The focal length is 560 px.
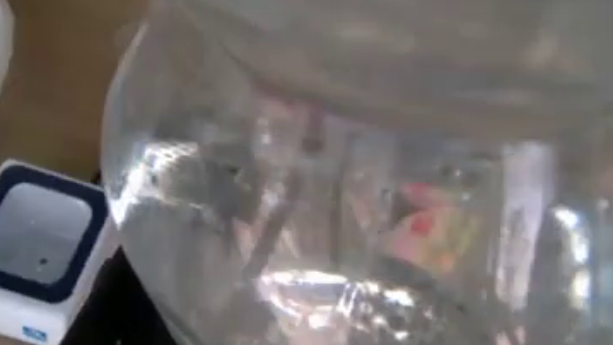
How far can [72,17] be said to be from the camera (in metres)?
0.600

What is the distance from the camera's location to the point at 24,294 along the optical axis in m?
0.369

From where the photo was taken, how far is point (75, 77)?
557 millimetres

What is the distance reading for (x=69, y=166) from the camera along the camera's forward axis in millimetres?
497

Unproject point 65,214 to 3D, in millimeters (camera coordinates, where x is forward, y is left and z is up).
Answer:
(406, 181, -31)

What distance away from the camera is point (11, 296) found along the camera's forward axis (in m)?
0.366

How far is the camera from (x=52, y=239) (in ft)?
1.292

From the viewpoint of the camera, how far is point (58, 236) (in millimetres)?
396

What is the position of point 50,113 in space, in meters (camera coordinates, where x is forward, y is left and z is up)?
(0.526, 0.249, 0.057)

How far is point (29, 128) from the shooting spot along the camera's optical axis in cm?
51.1

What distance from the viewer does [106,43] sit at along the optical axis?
1.944 feet
